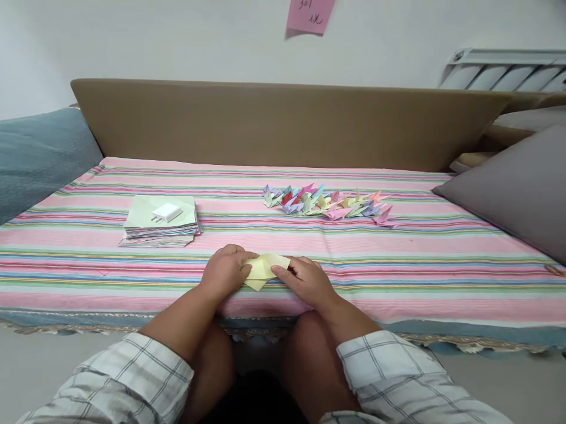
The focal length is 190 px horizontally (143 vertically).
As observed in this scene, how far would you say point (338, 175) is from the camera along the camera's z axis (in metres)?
0.802

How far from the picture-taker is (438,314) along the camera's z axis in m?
0.403

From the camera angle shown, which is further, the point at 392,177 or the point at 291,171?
the point at 392,177

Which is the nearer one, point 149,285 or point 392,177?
point 149,285

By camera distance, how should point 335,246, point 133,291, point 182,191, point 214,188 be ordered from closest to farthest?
point 133,291 → point 335,246 → point 182,191 → point 214,188

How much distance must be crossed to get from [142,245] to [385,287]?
488mm

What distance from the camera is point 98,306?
275mm

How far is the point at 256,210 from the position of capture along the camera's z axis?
528mm

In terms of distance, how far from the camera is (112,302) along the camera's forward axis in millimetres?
275

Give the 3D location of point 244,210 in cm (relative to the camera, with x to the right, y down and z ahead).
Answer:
(-11.0, -0.6, 52.2)

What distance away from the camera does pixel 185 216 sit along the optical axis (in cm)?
37.1

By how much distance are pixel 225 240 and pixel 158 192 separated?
326 millimetres

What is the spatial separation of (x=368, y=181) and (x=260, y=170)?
40.9 centimetres

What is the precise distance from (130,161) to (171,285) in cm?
70.9

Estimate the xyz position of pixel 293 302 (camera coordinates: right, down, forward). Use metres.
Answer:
(0.016, 0.212, 0.344)

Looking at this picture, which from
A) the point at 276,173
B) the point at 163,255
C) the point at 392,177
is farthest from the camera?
the point at 392,177

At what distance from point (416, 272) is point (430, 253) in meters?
0.090

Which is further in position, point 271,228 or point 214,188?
point 214,188

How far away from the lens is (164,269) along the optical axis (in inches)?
12.52

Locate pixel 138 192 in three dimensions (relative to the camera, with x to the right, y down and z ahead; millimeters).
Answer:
(-452, -83, 513)

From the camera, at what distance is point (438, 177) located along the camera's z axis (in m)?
0.947

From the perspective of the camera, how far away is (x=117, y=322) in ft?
1.222

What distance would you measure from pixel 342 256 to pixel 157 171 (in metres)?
0.677
